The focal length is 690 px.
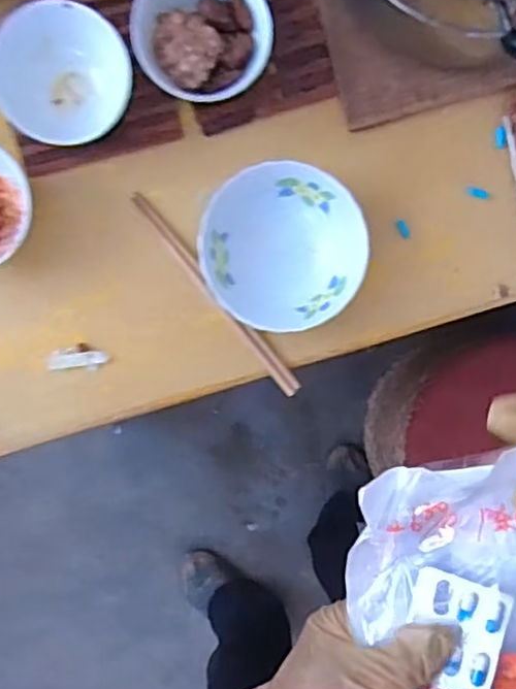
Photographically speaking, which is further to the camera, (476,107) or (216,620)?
(216,620)

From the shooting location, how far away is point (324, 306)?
635 mm

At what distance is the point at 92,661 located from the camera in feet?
3.714

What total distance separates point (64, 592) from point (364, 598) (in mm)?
945

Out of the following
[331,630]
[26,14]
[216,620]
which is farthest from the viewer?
[216,620]

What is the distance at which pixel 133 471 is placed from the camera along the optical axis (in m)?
1.109

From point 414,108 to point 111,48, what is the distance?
10.66 inches

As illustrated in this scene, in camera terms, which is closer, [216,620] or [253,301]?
[253,301]

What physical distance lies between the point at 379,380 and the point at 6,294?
62.3cm

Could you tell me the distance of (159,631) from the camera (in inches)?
44.25

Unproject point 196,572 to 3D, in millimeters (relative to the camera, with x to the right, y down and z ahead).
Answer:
(-100, 370, 1078)

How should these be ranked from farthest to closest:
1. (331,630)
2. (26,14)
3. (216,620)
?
(216,620), (26,14), (331,630)

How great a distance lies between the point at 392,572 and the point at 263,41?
19.06 inches

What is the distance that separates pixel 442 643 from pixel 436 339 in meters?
0.792

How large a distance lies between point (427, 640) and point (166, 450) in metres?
0.857

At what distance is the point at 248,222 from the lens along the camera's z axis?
0.646m

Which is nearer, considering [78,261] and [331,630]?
[331,630]

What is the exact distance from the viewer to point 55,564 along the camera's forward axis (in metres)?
1.124

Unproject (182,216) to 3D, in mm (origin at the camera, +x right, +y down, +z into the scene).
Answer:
(-70, -116, 672)

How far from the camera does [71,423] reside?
0.675 meters

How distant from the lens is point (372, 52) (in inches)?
26.01

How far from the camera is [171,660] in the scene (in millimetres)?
1120

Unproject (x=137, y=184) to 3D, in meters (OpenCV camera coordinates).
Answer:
(-0.110, -0.144, 0.672)
